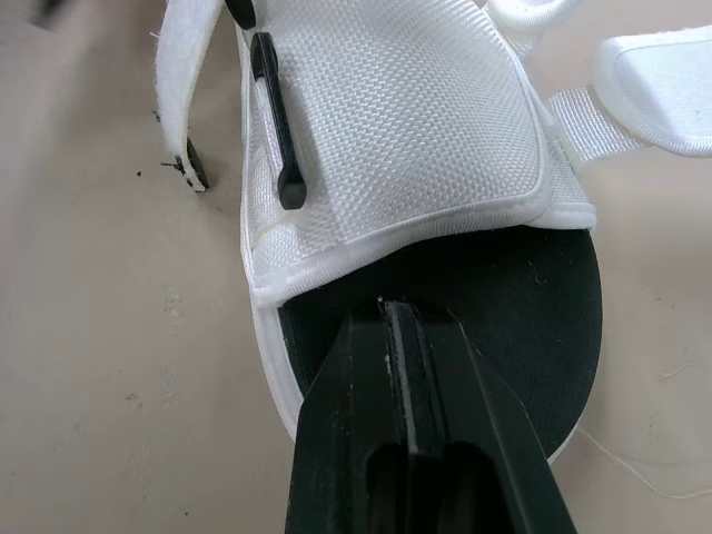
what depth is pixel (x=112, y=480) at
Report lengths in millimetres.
83
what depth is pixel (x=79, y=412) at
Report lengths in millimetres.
88
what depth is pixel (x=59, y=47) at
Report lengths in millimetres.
140
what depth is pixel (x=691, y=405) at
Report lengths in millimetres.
116
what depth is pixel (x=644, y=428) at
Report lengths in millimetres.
110
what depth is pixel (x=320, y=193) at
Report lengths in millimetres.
89
